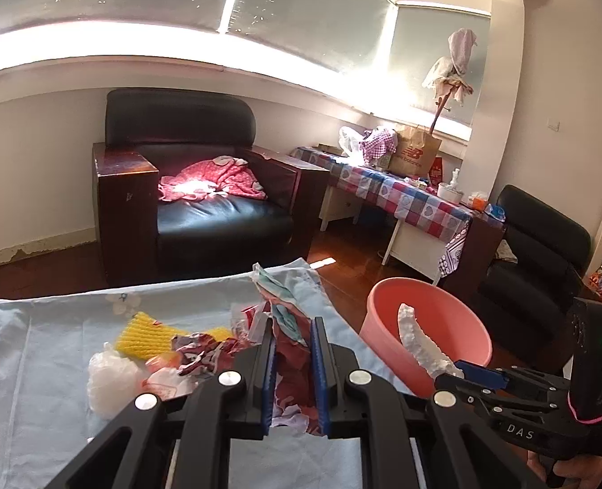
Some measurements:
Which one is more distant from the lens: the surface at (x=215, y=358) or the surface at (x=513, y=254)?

The surface at (x=513, y=254).

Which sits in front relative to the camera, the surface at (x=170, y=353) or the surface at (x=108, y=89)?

The surface at (x=170, y=353).

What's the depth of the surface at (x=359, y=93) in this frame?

Approximately 6.8 feet.

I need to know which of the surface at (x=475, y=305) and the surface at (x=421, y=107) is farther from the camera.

The surface at (x=421, y=107).

